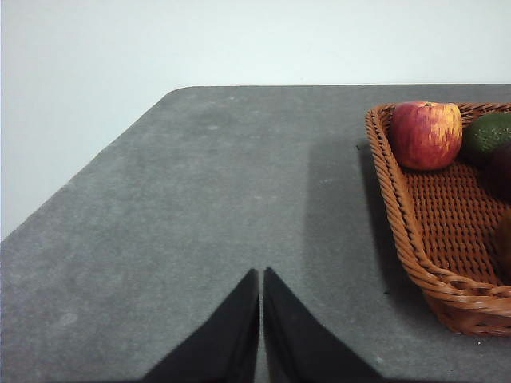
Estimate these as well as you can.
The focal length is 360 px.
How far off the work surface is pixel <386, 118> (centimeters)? 5.5 centimetres
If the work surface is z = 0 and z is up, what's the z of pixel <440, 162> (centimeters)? 3.1 centimetres
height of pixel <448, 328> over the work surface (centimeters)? 0.0 centimetres
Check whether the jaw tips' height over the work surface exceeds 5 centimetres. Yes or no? Yes
